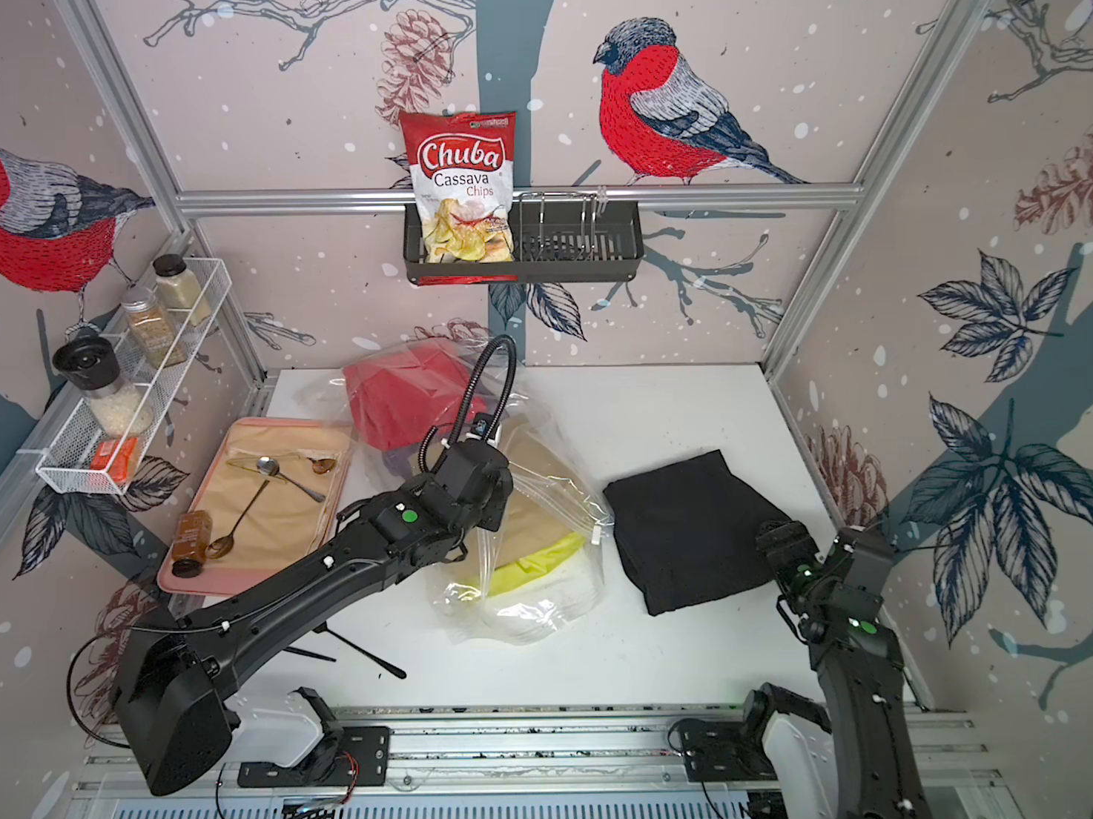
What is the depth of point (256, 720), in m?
0.519
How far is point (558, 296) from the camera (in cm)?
116.2
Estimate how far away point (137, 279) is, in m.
0.872
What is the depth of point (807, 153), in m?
0.914
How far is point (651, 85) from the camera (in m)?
0.848
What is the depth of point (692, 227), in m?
1.043
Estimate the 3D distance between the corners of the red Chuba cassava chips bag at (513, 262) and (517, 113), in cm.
22.7
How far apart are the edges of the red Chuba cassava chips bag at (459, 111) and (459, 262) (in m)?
0.227
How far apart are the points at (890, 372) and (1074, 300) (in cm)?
28.9
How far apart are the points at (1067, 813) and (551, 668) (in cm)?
63.3
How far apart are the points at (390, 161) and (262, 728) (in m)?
0.849
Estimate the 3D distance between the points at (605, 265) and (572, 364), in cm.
35.5
